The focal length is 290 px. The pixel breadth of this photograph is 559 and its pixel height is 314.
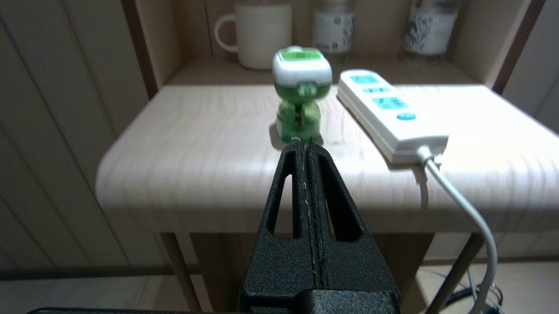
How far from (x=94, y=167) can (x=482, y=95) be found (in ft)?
2.69

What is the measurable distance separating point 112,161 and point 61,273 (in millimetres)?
1031

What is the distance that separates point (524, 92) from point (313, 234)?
79.1 cm

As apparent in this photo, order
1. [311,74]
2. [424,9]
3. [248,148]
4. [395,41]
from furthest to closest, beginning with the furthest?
1. [395,41]
2. [424,9]
3. [248,148]
4. [311,74]

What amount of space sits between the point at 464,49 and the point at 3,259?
143.7 cm

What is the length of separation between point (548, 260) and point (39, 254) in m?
1.70

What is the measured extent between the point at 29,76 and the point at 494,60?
2.694 ft

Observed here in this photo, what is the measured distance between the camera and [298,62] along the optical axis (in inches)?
9.87

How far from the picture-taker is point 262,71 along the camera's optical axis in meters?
0.47

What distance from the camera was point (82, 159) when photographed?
0.72 metres

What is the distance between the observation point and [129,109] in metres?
0.63

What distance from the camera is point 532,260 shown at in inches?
37.41

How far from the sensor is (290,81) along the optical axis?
248 mm

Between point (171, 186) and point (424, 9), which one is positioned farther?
point (424, 9)

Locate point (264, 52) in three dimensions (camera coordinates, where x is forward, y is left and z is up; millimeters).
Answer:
(451, 24, 161)

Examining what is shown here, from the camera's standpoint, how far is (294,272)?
0.244 ft

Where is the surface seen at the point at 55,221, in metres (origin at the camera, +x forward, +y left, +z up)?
(0.862, 0.672, -0.194)

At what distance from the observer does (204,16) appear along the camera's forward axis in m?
0.50

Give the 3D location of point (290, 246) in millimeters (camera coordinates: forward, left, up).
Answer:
(82, -3, -26)

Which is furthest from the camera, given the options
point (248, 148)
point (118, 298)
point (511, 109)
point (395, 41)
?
point (118, 298)

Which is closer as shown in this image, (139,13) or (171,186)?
(171,186)

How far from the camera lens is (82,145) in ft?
2.27

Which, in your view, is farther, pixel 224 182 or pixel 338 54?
pixel 338 54
